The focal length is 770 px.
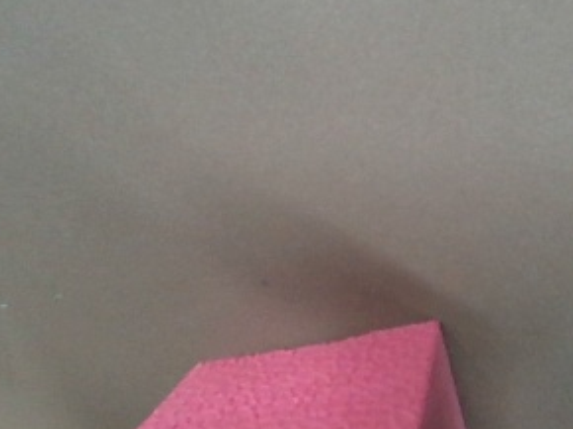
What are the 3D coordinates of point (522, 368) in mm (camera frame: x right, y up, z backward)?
(53, -34, -168)

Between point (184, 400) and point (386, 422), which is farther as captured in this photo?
point (184, 400)

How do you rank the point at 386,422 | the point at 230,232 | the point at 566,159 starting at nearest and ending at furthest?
the point at 386,422 < the point at 566,159 < the point at 230,232

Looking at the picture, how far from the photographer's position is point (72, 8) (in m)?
0.173

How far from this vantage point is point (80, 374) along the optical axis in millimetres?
195

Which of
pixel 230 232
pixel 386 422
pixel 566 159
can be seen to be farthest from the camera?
pixel 230 232

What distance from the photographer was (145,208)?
18.0 cm

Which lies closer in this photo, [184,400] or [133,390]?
[184,400]

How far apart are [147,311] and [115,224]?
0.022 m

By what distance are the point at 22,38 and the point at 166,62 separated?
0.114ft

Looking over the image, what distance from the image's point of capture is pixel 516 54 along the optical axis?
0.154 metres

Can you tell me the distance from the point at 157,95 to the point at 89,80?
0.64 inches

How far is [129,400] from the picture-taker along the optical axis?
193 millimetres

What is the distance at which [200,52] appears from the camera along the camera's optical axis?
6.64 inches

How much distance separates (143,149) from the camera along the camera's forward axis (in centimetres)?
17.7

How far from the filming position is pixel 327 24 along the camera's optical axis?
16.1cm

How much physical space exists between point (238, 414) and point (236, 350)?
0.112 feet

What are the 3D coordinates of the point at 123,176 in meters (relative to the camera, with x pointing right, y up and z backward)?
(-0.038, 0.009, -0.180)

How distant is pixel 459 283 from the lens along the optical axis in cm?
16.8

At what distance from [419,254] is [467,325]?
0.019m

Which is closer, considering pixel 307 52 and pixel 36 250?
pixel 307 52

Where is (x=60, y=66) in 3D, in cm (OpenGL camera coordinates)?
(-5.1, 3.4, -17.7)

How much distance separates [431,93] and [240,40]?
0.140 feet
